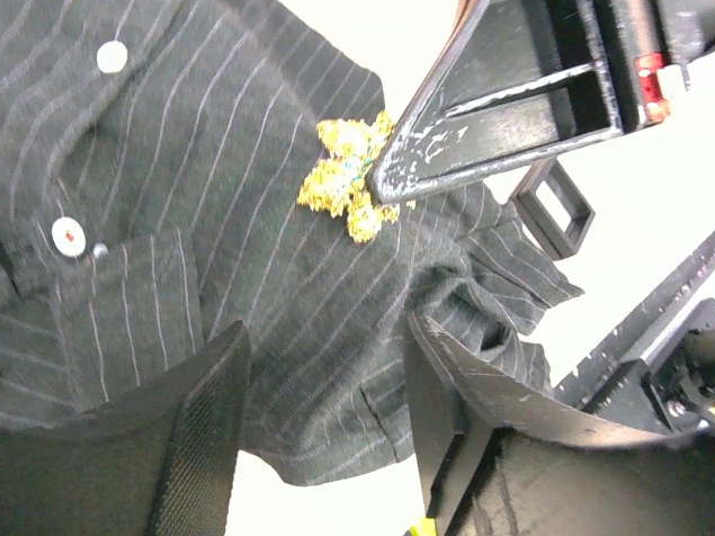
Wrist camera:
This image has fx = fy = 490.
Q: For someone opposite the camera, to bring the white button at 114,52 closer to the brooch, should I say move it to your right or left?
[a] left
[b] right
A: a
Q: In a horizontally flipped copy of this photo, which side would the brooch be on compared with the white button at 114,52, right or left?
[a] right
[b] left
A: b
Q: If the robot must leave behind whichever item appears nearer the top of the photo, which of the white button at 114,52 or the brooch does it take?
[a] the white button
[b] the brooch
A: b
